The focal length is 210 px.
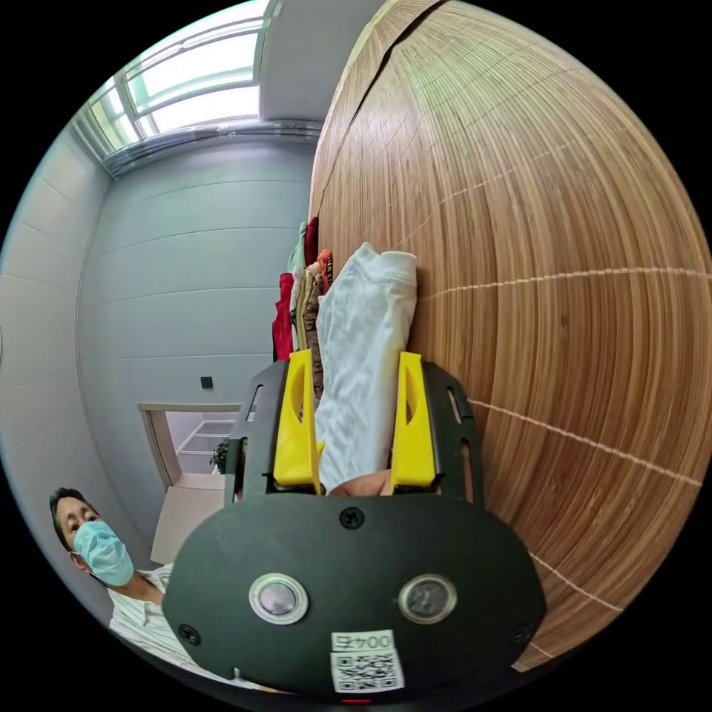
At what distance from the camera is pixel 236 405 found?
5.097 ft

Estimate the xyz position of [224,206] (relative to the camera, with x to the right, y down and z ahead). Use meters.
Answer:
(-1.166, -1.351, 1.284)

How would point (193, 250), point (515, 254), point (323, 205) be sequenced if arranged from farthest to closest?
point (193, 250), point (323, 205), point (515, 254)

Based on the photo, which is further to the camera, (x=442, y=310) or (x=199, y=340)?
(x=199, y=340)

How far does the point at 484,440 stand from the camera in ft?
0.32

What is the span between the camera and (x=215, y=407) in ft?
4.95

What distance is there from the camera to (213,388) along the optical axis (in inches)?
58.65

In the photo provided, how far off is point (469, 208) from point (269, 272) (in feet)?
5.69

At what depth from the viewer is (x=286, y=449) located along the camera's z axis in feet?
0.22

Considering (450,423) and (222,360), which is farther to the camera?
(222,360)

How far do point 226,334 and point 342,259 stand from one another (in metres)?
1.48

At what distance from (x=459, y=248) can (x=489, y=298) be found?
0.129ft

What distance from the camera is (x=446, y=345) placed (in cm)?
12.6

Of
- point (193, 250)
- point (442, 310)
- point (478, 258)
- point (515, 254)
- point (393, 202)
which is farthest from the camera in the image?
point (193, 250)

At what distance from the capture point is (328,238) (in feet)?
1.80

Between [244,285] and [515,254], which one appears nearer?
[515,254]

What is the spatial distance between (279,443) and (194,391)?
6.400 feet

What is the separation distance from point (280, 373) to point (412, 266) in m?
0.12

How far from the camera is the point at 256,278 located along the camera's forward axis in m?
1.48

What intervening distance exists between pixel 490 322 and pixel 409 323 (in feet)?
0.23

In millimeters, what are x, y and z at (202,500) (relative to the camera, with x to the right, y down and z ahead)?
(-1497, 1338, 1384)

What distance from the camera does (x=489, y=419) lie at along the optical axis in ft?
0.31

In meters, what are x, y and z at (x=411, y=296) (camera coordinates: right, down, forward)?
(0.041, -0.050, 0.151)
